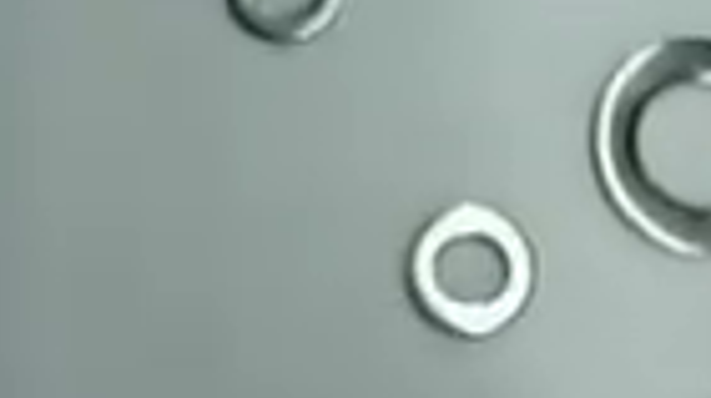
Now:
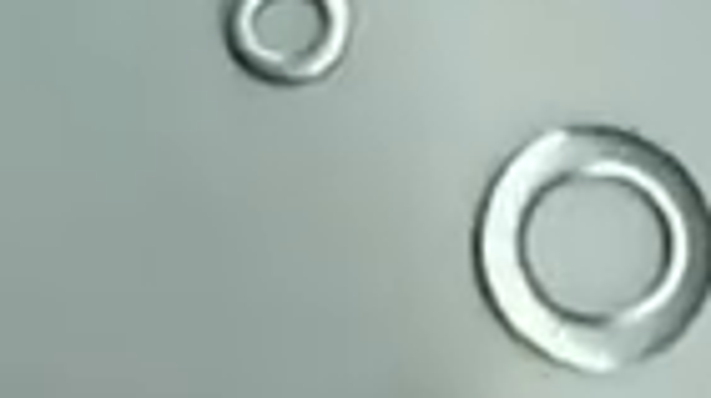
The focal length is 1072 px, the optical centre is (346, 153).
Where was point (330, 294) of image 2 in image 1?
out of view
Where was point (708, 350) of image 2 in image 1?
out of view
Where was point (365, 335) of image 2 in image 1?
out of view
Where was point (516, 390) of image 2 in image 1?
out of view
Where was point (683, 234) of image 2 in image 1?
out of view
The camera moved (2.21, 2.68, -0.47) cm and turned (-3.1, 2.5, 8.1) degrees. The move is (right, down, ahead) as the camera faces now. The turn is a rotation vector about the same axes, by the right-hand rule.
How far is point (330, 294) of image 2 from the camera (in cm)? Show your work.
In image 1: out of view, so can't triangulate
Depth: about 15.6 cm
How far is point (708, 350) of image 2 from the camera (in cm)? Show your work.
In image 1: out of view, so can't triangulate
Depth: about 15.2 cm
